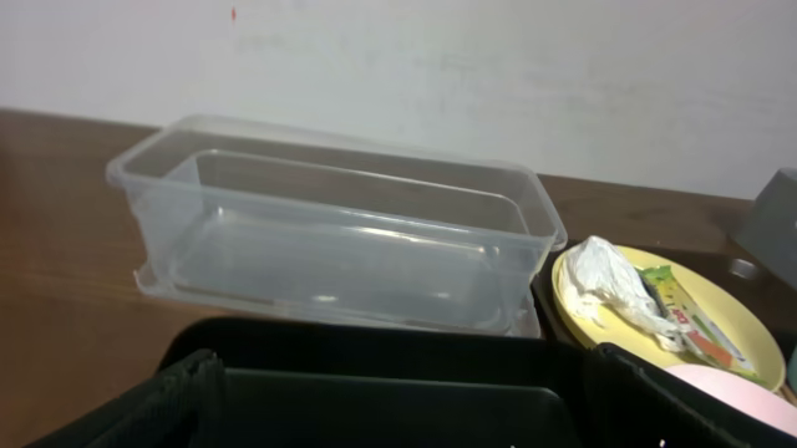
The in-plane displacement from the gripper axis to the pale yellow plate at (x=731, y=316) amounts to 30 centimeters to the right and 16 centimeters down.
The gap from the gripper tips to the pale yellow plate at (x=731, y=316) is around 41 centimeters.
